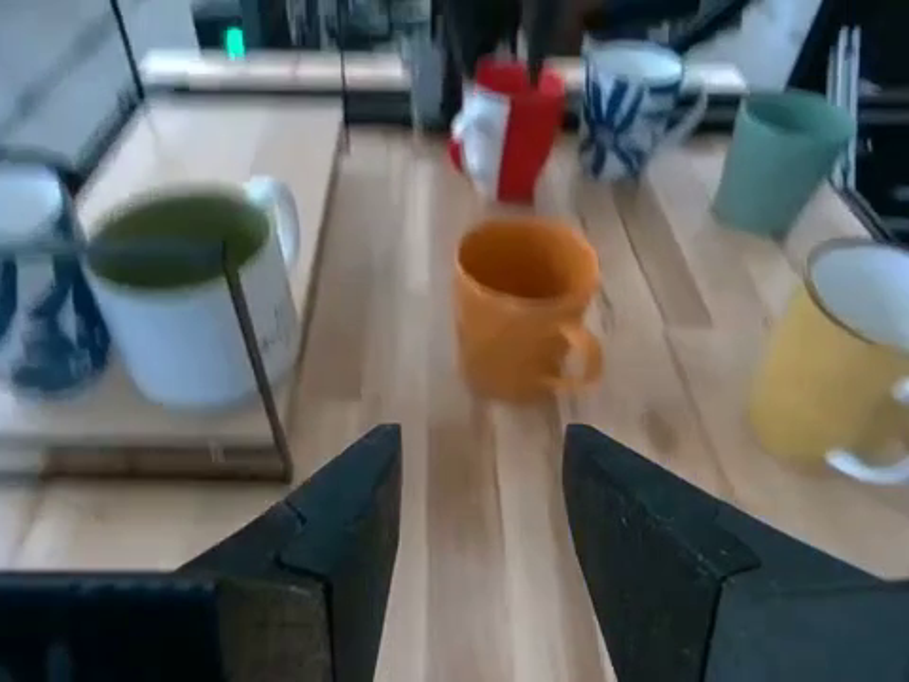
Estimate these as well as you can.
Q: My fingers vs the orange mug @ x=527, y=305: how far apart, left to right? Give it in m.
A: Something like 0.04 m to the right.
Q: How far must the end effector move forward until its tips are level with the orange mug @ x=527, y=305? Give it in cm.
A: 23 cm in the pointing direction.
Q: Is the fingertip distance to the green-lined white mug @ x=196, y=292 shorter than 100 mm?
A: no
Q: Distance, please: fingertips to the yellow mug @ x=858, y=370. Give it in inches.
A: It's 11 in.
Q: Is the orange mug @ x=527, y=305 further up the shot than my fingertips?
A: Yes.
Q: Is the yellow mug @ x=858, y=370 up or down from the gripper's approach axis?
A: Move down.
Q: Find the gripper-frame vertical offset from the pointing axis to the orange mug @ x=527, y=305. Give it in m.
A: Move 0.04 m down.
